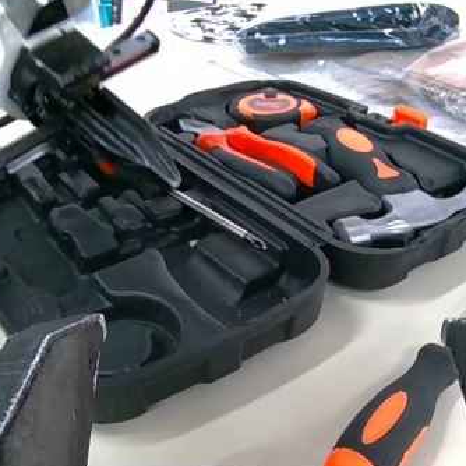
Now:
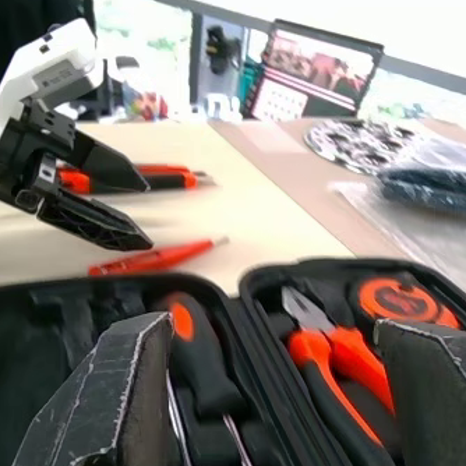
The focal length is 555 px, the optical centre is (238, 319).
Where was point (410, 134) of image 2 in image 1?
[263, 6]
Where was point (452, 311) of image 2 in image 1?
[309, 101]
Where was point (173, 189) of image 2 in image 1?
hidden
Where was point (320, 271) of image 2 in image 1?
[202, 101]
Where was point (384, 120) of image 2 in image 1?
[238, 2]
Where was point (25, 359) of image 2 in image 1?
out of view
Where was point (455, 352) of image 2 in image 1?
on the gripper
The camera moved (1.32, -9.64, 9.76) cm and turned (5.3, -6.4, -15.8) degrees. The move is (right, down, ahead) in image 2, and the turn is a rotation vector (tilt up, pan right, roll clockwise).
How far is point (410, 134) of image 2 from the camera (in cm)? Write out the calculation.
In image 1: (263, 6)
Lens distortion: small
With the camera's turn undone = (263, 6) rotated by (-5.3, 6.4, 15.8) degrees = (398, 91)
Disparity in y = 91 - 134 = -43 px
Pixels from centre = 91 - 319 = -228 px
Depth = (focal length * move down - pixels from centre * move ahead) / disparity = (555 * (-9.64) - (-228) * 9.76) / (-43) = (-5350.2 - (-2225.28)) / (-43) = -3124.92 / (-43) = 72.7 cm
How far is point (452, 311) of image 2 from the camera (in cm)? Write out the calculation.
In image 1: (309, 101)
Lens distortion: small
With the camera's turn undone = (309, 101) rotated by (-5.3, 6.4, 15.8) degrees = (419, 189)
Disparity in y = 189 - 311 = -122 px
Pixels from centre = 189 - 319 = -130 px
Depth = (focal length * move down - pixels from centre * move ahead) / disparity = (555 * (-9.64) - (-130) * 9.76) / (-122) = (-5350.2 - (-1268.8)) / (-122) = -4081.4 / (-122) = 33.5 cm
